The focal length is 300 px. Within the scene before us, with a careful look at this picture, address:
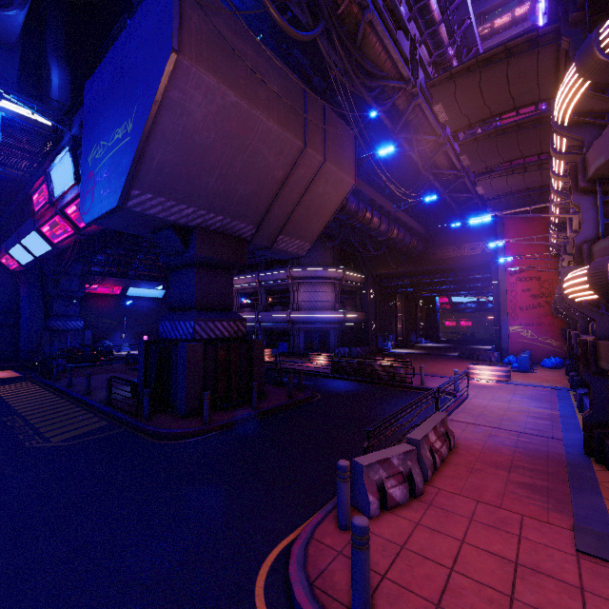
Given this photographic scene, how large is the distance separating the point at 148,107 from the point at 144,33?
102 inches

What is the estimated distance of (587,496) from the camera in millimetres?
6027

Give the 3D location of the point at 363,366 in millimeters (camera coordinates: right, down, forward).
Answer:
(3829, 4078, 19922)

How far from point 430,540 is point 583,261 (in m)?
7.69

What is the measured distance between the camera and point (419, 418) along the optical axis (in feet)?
38.2

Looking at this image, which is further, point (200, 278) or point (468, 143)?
point (468, 143)

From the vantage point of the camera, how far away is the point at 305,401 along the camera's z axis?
14.2m

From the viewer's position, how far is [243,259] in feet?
46.9

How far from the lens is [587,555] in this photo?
4531 millimetres

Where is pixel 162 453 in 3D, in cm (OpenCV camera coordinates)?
(-401, 420, 858)

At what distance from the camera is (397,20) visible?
13.6 meters

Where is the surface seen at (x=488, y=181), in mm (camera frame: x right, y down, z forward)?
(12018, -8043, 19875)

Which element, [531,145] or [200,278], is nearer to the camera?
[200,278]

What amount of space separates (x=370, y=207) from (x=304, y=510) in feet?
66.5

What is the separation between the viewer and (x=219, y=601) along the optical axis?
4.01 metres

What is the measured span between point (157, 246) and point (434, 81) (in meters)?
30.6

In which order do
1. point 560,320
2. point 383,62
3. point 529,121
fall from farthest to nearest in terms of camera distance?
point 560,320
point 529,121
point 383,62

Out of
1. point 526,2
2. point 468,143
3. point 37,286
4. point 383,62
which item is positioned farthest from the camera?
point 526,2

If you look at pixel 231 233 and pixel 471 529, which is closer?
pixel 471 529

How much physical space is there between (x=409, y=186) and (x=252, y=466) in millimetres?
34167

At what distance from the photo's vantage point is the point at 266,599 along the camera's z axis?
403cm

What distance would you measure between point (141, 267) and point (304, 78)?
28.3 meters

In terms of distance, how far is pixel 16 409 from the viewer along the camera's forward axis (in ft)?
42.6
